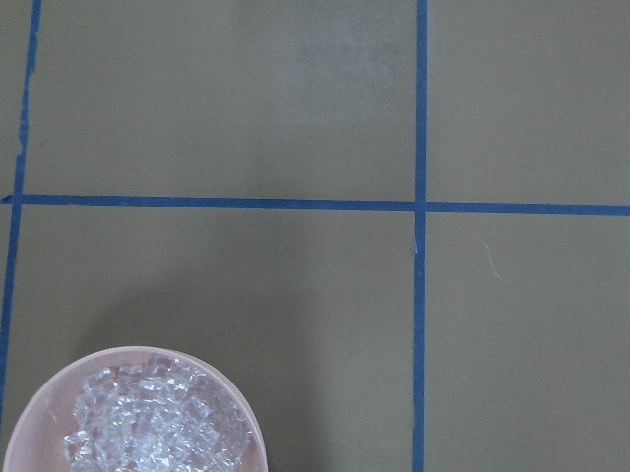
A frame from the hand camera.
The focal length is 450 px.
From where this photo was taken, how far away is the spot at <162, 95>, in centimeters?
46.3 cm
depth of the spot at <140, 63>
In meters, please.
0.468 m
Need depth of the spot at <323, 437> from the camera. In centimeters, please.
42.3 cm
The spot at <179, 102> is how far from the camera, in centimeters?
46.2 cm
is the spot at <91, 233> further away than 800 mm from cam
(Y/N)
N
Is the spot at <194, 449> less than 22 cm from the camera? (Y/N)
N
